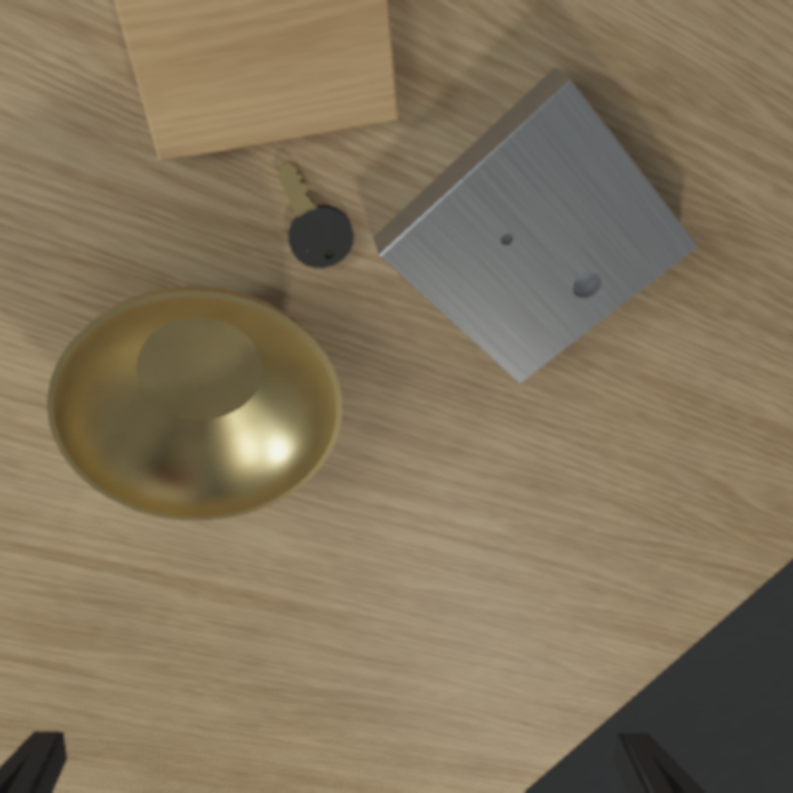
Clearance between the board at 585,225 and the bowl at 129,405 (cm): 4cm
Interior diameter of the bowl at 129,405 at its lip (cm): 11cm
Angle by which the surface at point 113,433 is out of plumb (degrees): 45°
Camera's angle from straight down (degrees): 39°
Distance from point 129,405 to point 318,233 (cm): 11cm
